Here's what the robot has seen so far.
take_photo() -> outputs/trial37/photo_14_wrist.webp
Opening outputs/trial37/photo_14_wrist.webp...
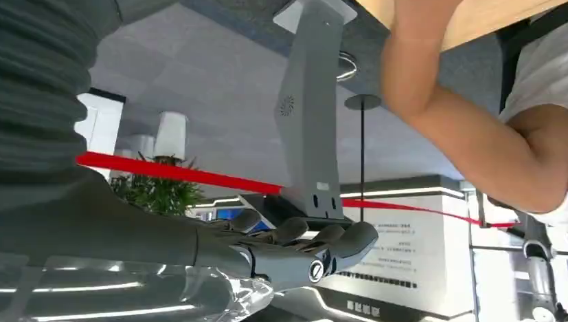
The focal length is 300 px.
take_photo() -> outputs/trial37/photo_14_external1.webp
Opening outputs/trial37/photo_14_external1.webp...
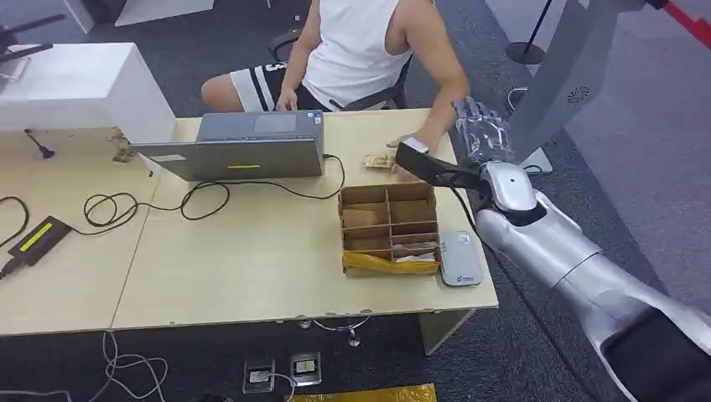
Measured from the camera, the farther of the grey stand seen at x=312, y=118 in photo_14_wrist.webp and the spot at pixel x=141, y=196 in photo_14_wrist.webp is the spot at pixel x=141, y=196 in photo_14_wrist.webp.
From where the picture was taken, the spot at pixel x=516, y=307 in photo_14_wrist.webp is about 13.8 ft away.
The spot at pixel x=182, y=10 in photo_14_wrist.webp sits 4.9 ft from the camera.
